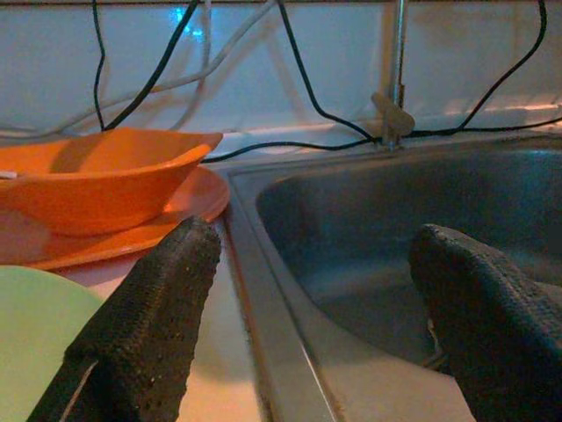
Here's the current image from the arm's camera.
The point at (486, 316) appears at a camera distance of 7 centimetres.
The depth of the point at (270, 131) is 53 centimetres.
The distance between the camera and the point at (27, 279) comes out to 19 centimetres.
The point at (68, 224) is at a depth of 26 centimetres.
In camera coordinates, the point at (375, 29) has a depth of 50 centimetres.
The distance between the camera and the point at (335, 367) comes out to 15 centimetres.
The point at (183, 83) is at a depth of 46 centimetres.
